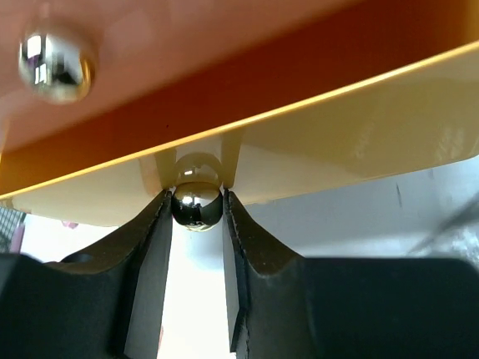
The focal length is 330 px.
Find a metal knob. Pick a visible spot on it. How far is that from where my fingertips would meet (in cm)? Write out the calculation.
Where the fingertips would meet: at (198, 199), depth ≈ 14.9 cm
Metal knob: at (57, 62), depth ≈ 9.1 cm
Forward = object depth − fingertip depth = 9.1 − 14.9 = -5.8 cm
Right of the fingertips ≈ -3.7 cm
Down from the fingertips ≈ -4.5 cm
Total distance = √(forward² + right² + down²) = √((-5.8)² + (-3.7)² + (-4.5)²) = 8.2 cm
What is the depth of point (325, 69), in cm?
16.5
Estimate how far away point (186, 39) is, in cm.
10.0
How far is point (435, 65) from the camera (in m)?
0.07
